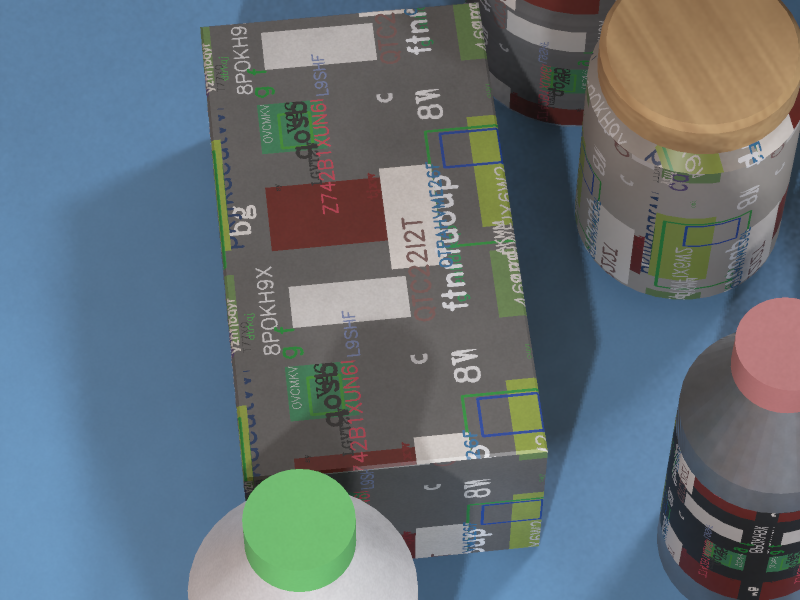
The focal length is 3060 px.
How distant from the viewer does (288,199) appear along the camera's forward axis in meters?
0.95

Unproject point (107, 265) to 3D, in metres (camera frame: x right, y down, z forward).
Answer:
(-0.097, -0.011, 1.010)

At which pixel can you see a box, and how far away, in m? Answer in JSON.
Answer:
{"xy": [377, 271], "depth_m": 0.934}

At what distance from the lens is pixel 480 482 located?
3.003 feet

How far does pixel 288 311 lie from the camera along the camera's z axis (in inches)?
36.48

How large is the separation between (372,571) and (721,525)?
12.4cm

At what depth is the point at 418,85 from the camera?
3.181 feet

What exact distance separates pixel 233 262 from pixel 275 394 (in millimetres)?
48

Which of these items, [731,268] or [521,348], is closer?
[521,348]

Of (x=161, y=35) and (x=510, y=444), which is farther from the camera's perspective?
(x=161, y=35)

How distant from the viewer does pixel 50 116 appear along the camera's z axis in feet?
3.42

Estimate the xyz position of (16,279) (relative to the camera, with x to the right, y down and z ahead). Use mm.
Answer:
(-126, -7, 1008)

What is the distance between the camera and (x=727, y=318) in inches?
39.40

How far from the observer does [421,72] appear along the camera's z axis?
0.97m

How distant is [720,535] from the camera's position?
90.2cm

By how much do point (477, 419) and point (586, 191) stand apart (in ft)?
0.36

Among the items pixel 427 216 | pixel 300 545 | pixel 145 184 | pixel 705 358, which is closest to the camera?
pixel 300 545

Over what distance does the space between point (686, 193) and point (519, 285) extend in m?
0.06
